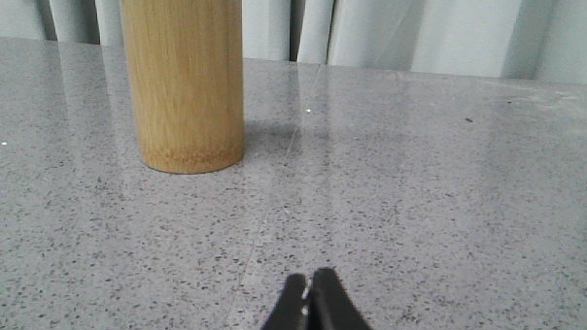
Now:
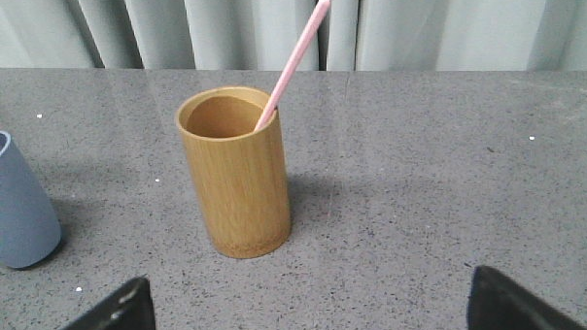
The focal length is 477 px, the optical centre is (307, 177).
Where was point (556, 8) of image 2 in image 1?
[529, 13]
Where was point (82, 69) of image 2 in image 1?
[32, 39]
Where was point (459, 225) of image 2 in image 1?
[438, 167]
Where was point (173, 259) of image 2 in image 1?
[89, 168]
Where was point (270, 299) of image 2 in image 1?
[206, 207]
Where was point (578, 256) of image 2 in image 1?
[576, 197]
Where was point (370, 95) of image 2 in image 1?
[341, 79]
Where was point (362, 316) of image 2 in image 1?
[322, 227]
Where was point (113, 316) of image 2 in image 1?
on the gripper
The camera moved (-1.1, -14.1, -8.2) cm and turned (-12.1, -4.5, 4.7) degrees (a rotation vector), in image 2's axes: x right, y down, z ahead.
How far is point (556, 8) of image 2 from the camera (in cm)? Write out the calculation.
In image 1: (529, 13)
Lens distortion: small
Corrected for the turn = (529, 13) rotated by (12.1, 4.5, -4.7) degrees = (584, -144)
Shift in y = -144 - 8 = -152 px
Pixels from centre = -144 - 177 = -321 px
Depth = (focal length × move down - pixels from centre × move ahead) / shift = (477 × (-14.1) - (-321) × (-8.2)) / (-152) = (-6725.7 - 2632.2) / (-152) = -9357.9 / (-152) = 61.6 cm
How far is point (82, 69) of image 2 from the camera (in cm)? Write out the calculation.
In image 1: (32, 39)
Lens distortion: small
Corrected for the turn = (32, 39) rotated by (12.1, 4.5, -4.7) degrees = (45, -47)
Shift in y = -47 - 69 = -116 px
Pixels from centre = -47 - 177 = -224 px
Depth = (focal length × move down - pixels from centre × move ahead) / shift = (477 × (-14.1) - (-224) × (-8.2)) / (-116) = (-6725.7 - 1836.8) / (-116) = -8562.5 / (-116) = 73.8 cm
